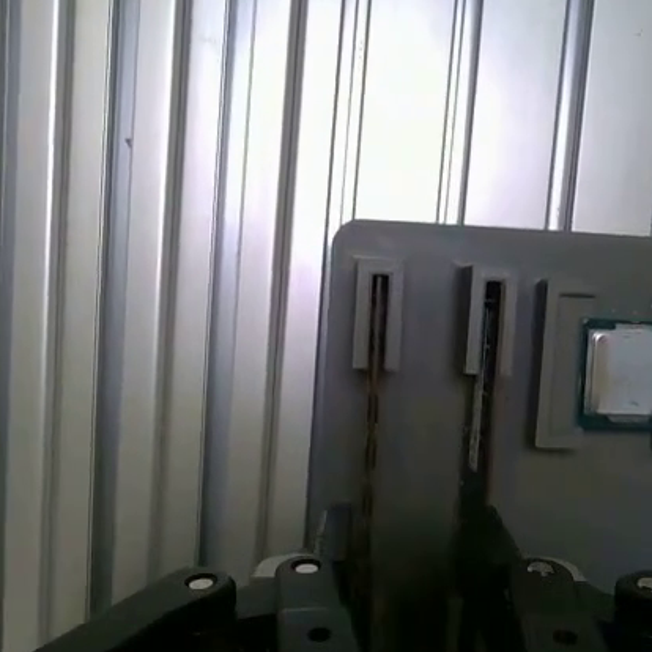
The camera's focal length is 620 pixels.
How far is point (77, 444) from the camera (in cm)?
22.5
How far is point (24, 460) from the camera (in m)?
0.225
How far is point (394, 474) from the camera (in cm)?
21.9
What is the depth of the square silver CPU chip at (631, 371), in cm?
21.3
